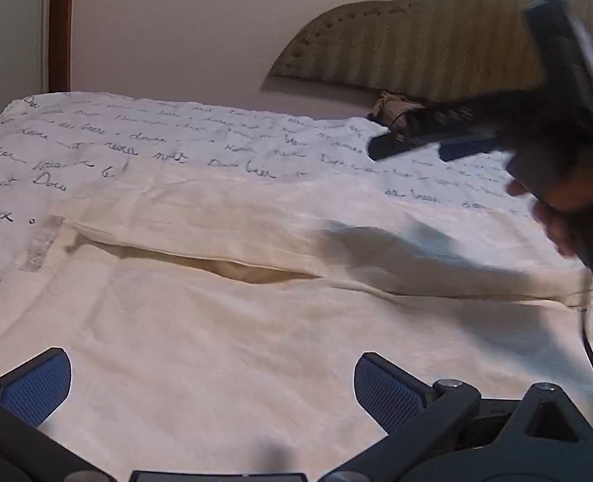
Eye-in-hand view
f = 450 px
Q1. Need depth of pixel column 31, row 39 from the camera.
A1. Close to 1140 millimeters.

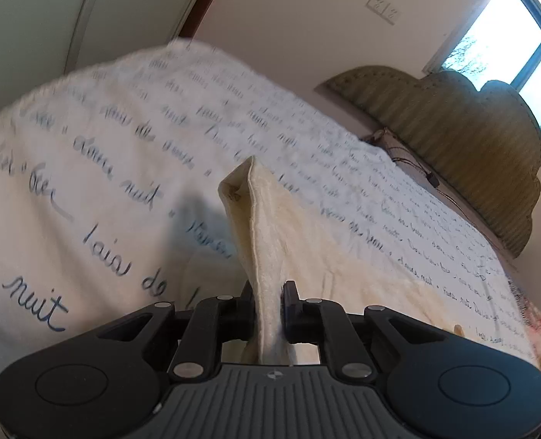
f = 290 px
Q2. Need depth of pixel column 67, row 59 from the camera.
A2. Close to 551 millimeters.

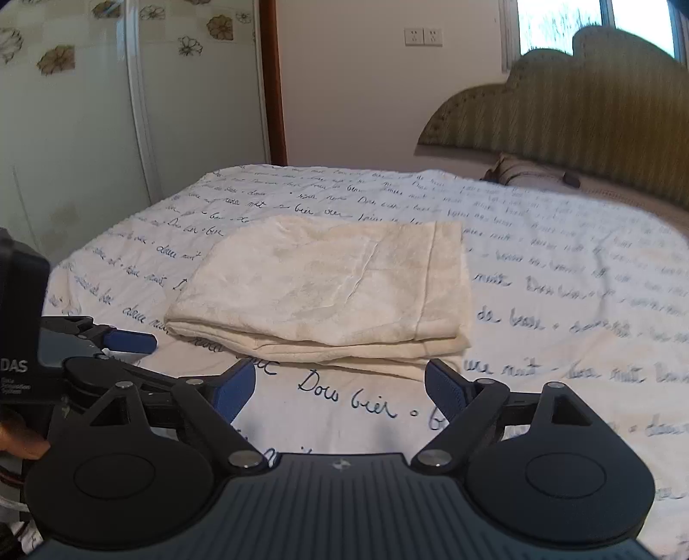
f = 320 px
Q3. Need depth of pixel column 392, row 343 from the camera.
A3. Close to 247 millimeters.

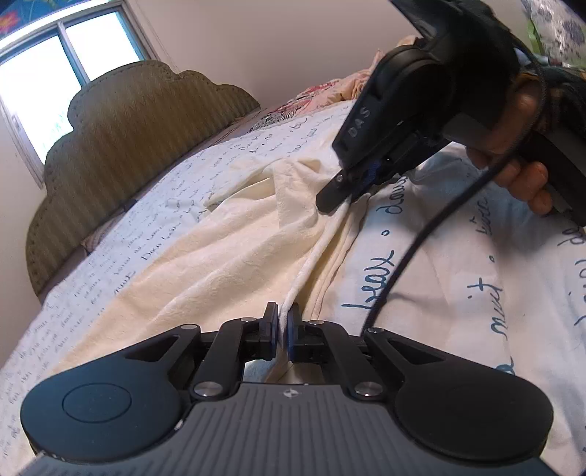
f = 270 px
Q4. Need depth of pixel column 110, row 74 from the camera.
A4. Close to 1133 millimeters.

